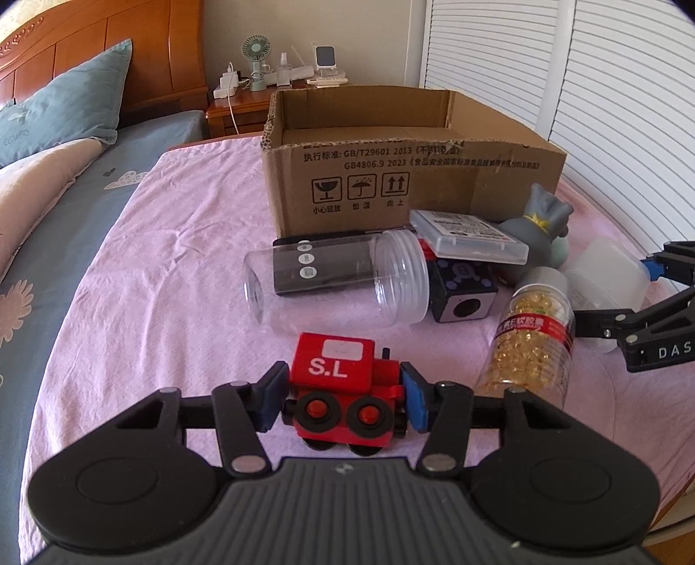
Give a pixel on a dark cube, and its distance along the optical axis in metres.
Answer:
[464,291], 0.173 metres

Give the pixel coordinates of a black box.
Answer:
(321, 265)

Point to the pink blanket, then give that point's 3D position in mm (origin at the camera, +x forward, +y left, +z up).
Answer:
(182, 243), at (242, 132, 40)

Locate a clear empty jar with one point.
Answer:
[334, 283]

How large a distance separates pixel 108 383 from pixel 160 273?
96 millimetres

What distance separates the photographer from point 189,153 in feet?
1.26

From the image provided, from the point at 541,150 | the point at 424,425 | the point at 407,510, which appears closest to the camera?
the point at 407,510

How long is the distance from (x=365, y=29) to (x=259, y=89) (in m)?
0.51

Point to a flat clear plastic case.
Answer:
(467, 237)

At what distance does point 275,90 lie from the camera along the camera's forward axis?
2.987ft

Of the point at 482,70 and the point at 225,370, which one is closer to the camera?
the point at 225,370

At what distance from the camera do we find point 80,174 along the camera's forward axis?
1.872 ft

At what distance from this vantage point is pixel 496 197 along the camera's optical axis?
0.24m

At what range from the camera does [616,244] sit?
187mm

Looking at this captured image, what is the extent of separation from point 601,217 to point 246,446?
416mm

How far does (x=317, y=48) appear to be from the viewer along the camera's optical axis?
2.782 ft

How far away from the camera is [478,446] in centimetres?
13.6

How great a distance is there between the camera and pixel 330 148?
18.9cm

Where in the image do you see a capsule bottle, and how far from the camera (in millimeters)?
(532, 334), 132 millimeters

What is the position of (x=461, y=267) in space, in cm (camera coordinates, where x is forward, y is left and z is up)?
(18.3, -6.9, 1.4)

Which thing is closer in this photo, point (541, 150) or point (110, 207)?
point (541, 150)

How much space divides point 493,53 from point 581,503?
3.322 ft

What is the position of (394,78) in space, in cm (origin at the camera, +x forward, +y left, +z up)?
(113.7, -21.4, 89.5)
